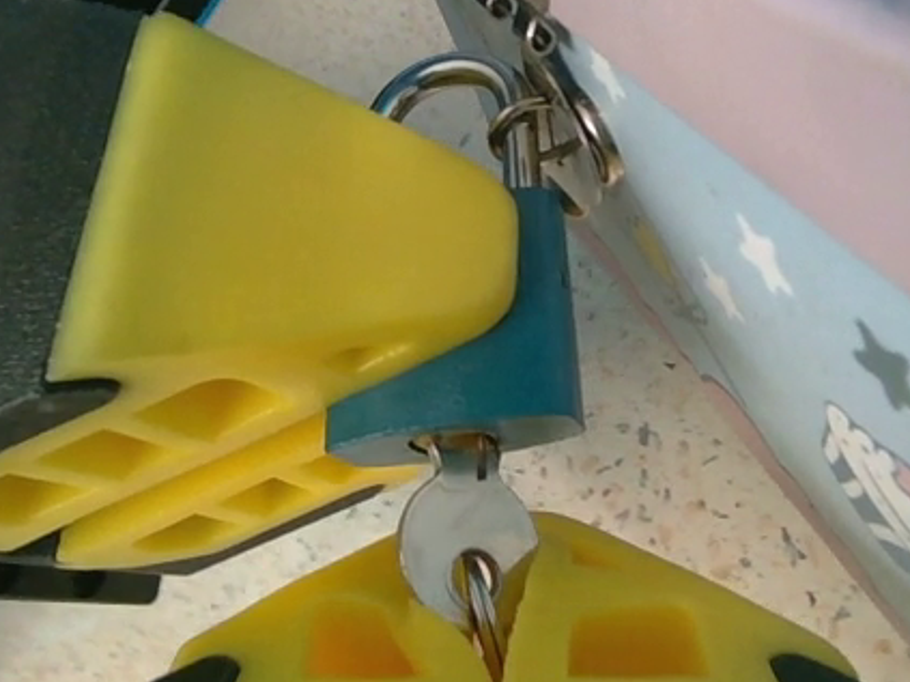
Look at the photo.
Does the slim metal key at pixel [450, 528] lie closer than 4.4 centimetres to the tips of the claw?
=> Yep
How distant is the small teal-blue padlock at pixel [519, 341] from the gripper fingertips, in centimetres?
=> 3.1
